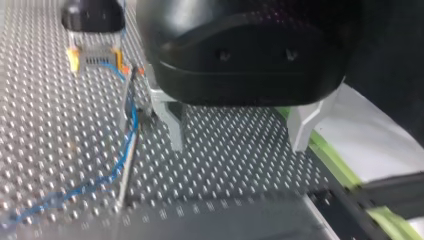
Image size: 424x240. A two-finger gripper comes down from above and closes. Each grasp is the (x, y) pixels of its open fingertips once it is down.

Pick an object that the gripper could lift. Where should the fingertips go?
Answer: [[106, 112], [157, 96]]

